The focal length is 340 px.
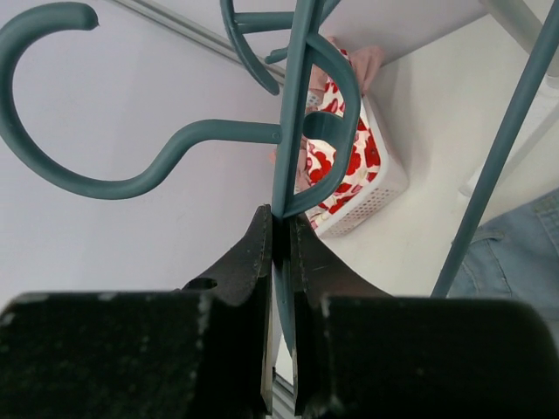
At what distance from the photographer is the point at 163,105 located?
2.402 feet

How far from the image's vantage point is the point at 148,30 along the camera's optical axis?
72.7 centimetres

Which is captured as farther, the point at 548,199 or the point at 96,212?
the point at 96,212

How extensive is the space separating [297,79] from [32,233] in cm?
66.7

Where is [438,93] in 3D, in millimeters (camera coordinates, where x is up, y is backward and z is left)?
(237, -638, -304)

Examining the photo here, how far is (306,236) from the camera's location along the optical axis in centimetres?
10.6

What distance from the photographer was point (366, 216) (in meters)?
0.66

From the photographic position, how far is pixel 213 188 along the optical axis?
0.78m

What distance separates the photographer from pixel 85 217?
639 millimetres

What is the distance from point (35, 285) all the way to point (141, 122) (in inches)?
14.27

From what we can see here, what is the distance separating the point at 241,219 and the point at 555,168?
587mm

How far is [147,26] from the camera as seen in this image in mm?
725

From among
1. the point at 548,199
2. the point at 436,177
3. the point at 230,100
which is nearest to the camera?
the point at 548,199

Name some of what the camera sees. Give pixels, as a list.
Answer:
- thin teal-blue plastic hanger [218,131]

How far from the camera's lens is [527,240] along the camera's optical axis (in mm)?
425

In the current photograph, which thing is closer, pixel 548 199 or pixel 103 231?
pixel 548 199

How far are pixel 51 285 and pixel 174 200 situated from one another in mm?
270

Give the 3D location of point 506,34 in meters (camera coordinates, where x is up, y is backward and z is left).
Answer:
(0.305, -0.552, -0.377)
